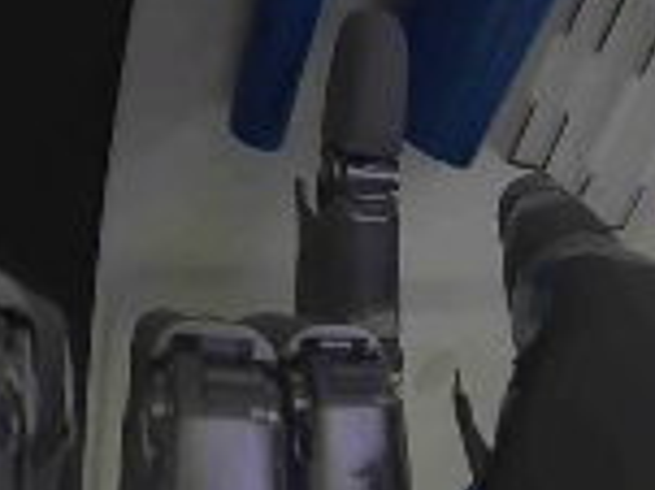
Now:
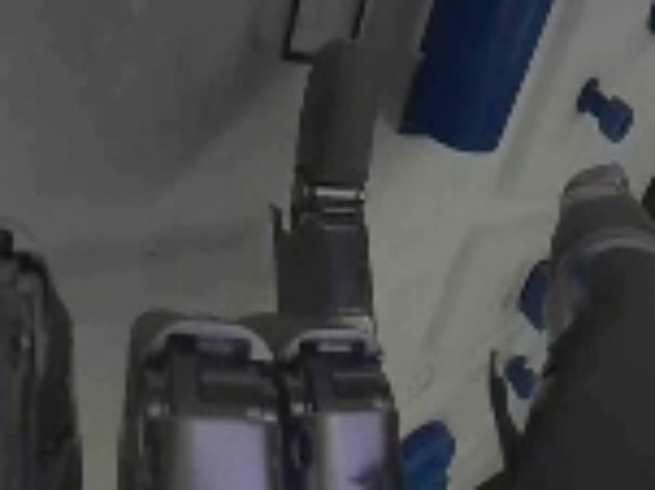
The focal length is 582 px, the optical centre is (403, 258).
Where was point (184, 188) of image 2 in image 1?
[411, 235]
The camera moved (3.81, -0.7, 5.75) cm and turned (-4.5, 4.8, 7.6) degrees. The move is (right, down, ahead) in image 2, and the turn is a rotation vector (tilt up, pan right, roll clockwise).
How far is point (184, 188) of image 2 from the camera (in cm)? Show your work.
Same point in image 1: (411, 235)
Lens distortion: too large to triangulate
Depth by eye ≈ 13.7 cm
